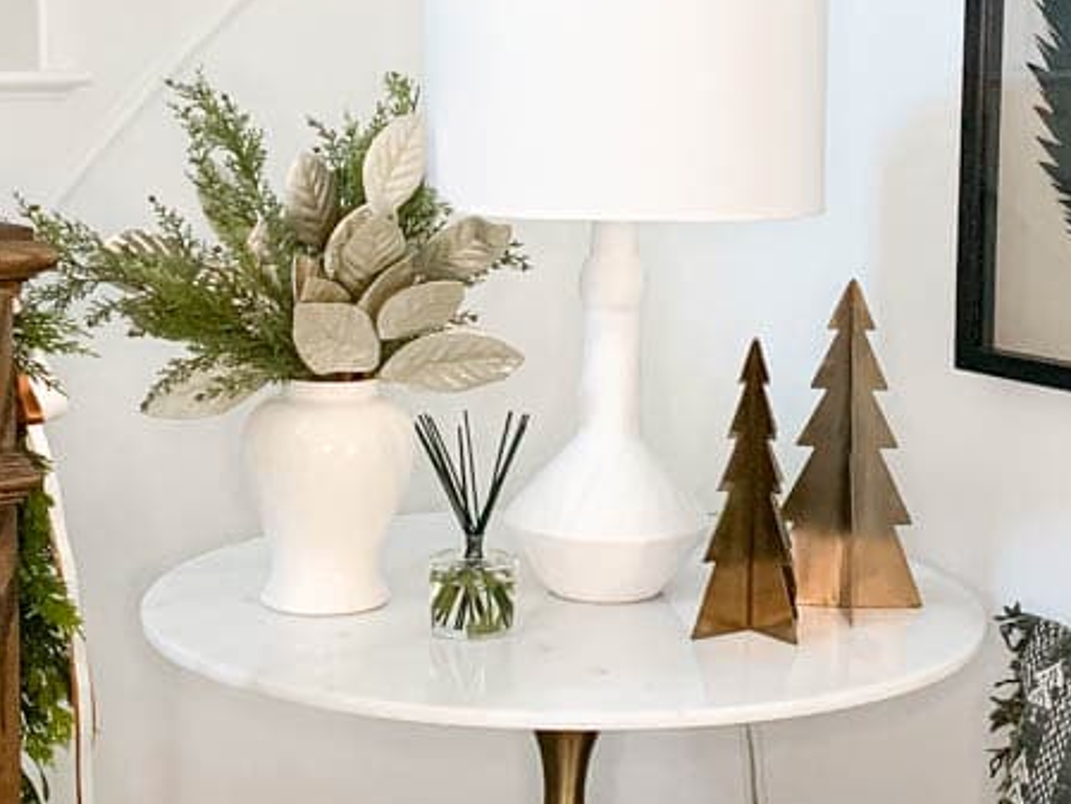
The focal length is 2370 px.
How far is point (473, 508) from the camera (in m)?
2.406
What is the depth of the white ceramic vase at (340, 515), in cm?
246.3
